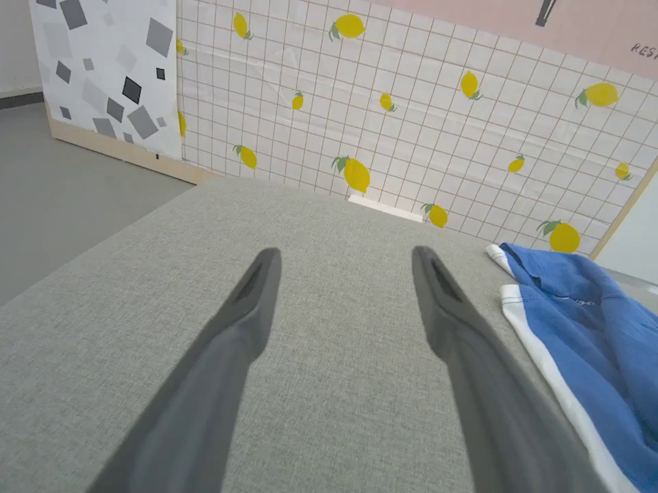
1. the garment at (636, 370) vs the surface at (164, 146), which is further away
surface at (164, 146)
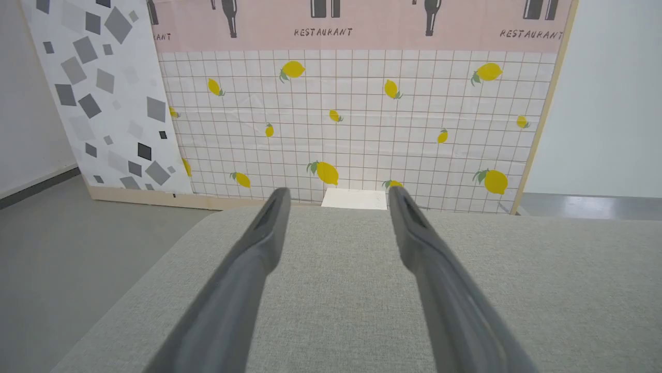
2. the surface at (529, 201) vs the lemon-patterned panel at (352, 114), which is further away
surface at (529, 201)
